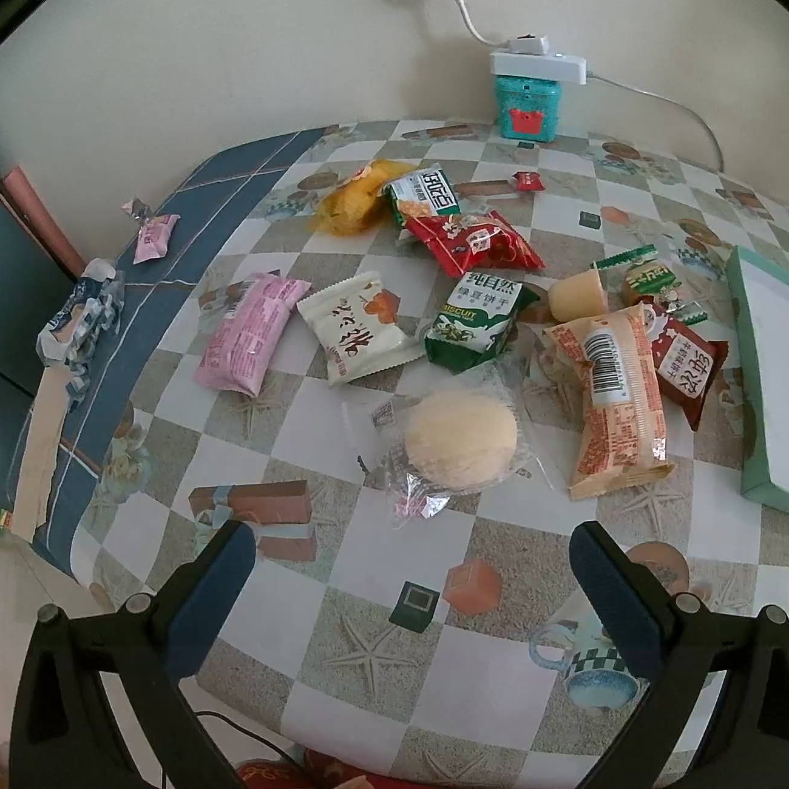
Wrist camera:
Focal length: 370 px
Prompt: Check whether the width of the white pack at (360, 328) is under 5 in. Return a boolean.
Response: True

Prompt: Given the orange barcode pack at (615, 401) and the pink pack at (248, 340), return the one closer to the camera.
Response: The orange barcode pack

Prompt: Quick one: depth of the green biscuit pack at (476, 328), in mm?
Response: Around 238 mm

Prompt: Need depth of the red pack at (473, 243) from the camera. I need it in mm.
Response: Around 261 mm

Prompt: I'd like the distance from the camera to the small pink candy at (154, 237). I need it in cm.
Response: Around 38.1 cm

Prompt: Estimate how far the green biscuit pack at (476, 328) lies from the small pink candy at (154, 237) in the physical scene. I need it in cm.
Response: Around 46.1 cm

